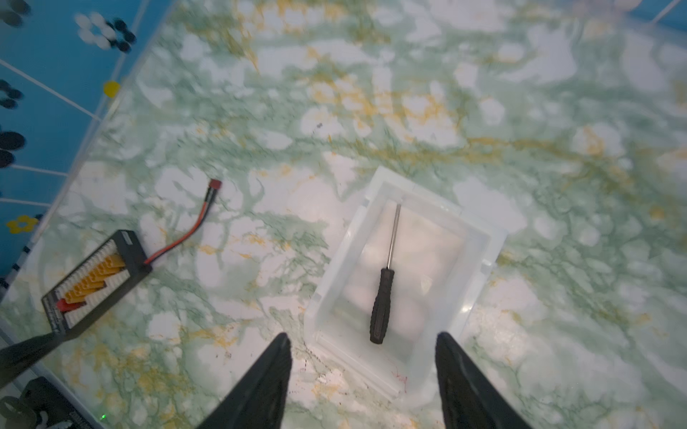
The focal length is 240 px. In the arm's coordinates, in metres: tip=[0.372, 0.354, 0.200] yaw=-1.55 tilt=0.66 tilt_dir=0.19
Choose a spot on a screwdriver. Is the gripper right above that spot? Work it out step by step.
Screwdriver: pixel (383, 301)
Spot straight below the gripper: (375, 287)
Offset right in the picture ≈ 0.009 m
Offset up in the picture ≈ -0.012 m
Picture right, in the arm's axes = (cos(yaw), sin(yaw)) = (cos(-1.55), sin(-1.55)) = (0.021, -1.000)
Picture up, in the arm's axes = (-sin(yaw), cos(yaw)) = (1.000, 0.021)
Move = offset right × picture right + offset up × picture up = 0.009 × (0.021, -1.000) + (-0.012) × (1.000, 0.021) = (-0.012, -0.009) m
Goal = tip + move = (0.372, 0.354) + (-0.012, -0.009) = (0.360, 0.345) m
Length of the move = √((-0.012)² + (-0.009)²) = 0.015 m
Lined up (within 0.02 m)? 0.015 < 0.02, so yes
